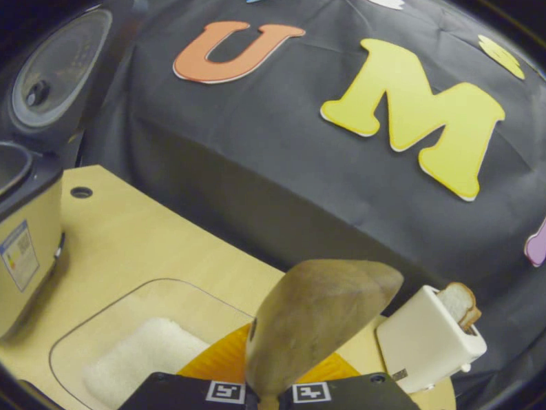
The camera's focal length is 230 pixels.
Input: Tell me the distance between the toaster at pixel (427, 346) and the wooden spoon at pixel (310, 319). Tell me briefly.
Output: Around 0.342 m, point to point.
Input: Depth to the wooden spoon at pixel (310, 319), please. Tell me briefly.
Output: Close to 0.062 m.
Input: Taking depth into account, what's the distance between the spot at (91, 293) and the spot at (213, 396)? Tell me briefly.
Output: I'd say 0.266 m.
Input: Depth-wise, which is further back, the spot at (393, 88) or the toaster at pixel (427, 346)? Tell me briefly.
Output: The more distant is the spot at (393, 88).
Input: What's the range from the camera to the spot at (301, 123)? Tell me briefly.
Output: It's roughly 0.423 m from the lens.
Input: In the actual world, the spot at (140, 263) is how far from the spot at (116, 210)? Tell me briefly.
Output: Roughly 0.204 m.
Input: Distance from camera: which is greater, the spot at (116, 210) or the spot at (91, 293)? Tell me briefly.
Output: That would be the spot at (116, 210).
